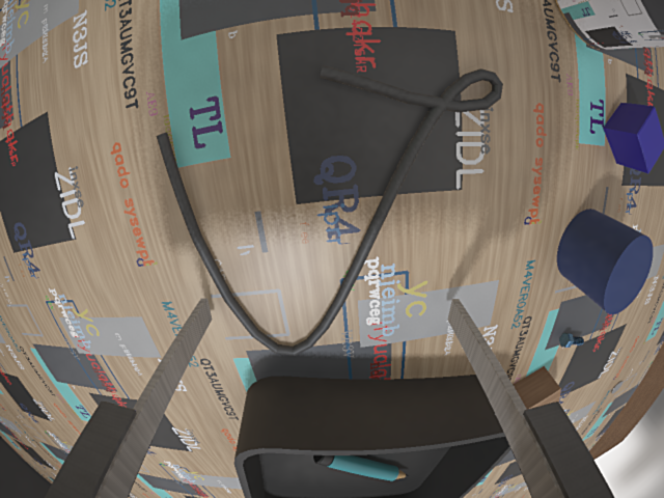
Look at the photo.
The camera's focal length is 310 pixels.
Question: How distant is the block located at (635, 136) from the cylinder located at (605, 259) in meters? Number only.
Answer: 0.062

Question: Determine the additional camera distance of pixel (494, 276) over the cylinder located at (605, 259). Give it in meters. Number only.
Answer: 0.037

Question: How far from the camera would you say pixel (446, 261) is in meters? Number only.
Answer: 0.131

